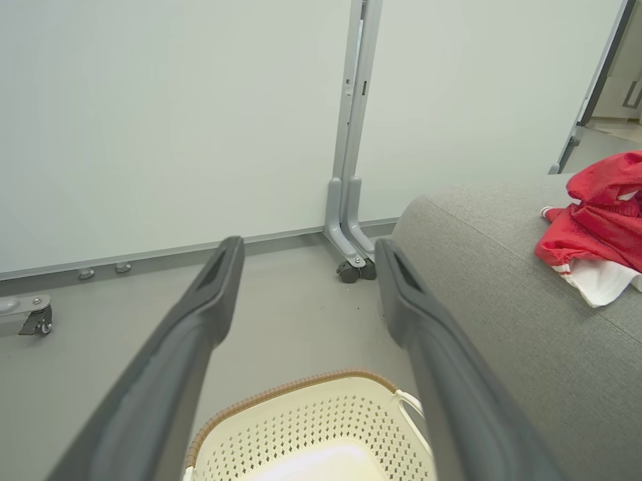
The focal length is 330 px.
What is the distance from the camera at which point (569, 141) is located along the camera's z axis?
1320mm

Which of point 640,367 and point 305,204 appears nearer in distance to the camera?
point 640,367

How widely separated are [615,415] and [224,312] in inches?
18.61

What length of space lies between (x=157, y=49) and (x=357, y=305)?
0.72m

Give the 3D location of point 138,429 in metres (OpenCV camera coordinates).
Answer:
(-0.031, 0.032, 0.053)

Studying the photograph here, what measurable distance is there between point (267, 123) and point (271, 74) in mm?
111

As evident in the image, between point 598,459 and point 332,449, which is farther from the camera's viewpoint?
point 332,449

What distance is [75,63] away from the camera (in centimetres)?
55.4

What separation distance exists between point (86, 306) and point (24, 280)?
0.21m

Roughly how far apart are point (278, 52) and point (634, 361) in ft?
2.56

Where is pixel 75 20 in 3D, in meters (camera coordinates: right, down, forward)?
(-0.436, -0.394, 0.523)

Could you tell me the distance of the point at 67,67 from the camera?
0.55 meters

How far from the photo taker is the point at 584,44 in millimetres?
1086

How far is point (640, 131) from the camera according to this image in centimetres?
373.8

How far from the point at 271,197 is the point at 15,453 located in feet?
2.31

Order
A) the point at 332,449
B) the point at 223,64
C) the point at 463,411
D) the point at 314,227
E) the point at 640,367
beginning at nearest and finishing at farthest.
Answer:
the point at 463,411 → the point at 640,367 → the point at 332,449 → the point at 223,64 → the point at 314,227

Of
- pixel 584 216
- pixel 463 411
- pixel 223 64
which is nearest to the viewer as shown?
pixel 463 411

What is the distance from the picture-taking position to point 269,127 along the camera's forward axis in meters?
0.78

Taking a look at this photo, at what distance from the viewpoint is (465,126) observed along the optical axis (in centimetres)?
104.5

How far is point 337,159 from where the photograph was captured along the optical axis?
0.91 m

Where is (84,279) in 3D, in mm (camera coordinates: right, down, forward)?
(-611, 103, 800)

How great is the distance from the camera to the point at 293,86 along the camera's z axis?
0.76m

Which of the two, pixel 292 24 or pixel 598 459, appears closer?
pixel 598 459
